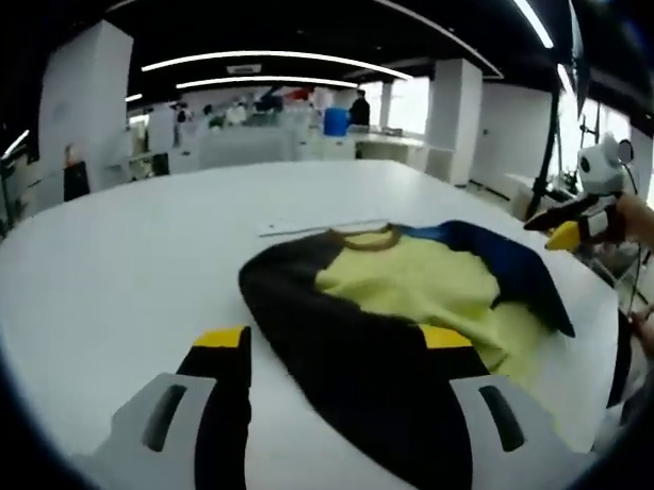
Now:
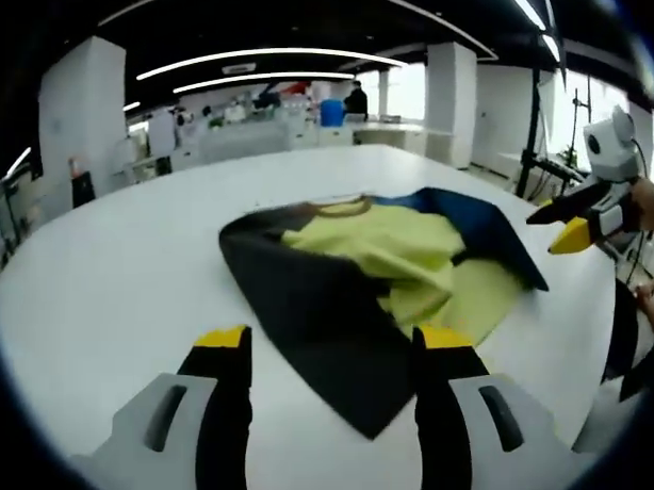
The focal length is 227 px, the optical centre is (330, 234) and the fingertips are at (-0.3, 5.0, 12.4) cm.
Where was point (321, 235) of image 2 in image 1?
[356, 277]
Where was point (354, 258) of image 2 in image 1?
[397, 308]
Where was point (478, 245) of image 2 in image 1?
[513, 289]
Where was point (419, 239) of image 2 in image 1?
[459, 284]
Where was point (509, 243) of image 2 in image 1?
[544, 288]
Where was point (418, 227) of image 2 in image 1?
[455, 269]
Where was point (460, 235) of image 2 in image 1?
[495, 278]
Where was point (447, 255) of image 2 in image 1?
[488, 302]
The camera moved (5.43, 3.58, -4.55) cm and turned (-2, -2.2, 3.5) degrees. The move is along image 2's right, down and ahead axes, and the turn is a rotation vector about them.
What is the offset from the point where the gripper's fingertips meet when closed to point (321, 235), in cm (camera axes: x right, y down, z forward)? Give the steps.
Match in image 1: (356, 277)
Lens distortion: small
Without the rotation = (356, 277) rotated by (2, 2.2, -3.5) degrees = (367, 267)
Parallax in x = 367 - 321 = 46 px
Pixels from centre = 367 - 330 = 37 px
Depth = (focal length * move right - pixels from centre * move ahead) / parallax = (227 * 5.43 - 37 * (-4.55)) / 46 = (1232.61 - (-168.35)) / 46 = 1400.96 / 46 = 30.5 cm
Right of the camera = (x - centre x) * depth / focal length = (321 - 330) * 30.5 / 227 = -1.2 cm
Down from the camera = (y - centre y) * depth / focal length = (235 - 234) * 30.5 / 227 = 0.1 cm
From the fingertips = (right, down, depth) - fingertips = (-1.2, 0.1, 30.5) - (-0.3, 5.0, 12.4) = (-0.9, -4.9, 18.1) cm
Between the fingers? no
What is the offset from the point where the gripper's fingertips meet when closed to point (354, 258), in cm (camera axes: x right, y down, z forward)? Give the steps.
Match in image 1: (397, 308)
Lens distortion: too large to triangulate
Estimated depth: about 21.6 cm
Right of the camera = (x - centre x) * depth / focal length = (354 - 330) * 21.6 / 227 = 2.3 cm
Down from the camera = (y - centre y) * depth / focal length = (258 - 234) * 21.6 / 227 = 2.3 cm
From the fingertips = (right, down, depth) - fingertips = (2.3, 2.3, 21.6) - (-0.3, 5.0, 12.4) = (2.6, -2.7, 9.2) cm
Between the fingers? no
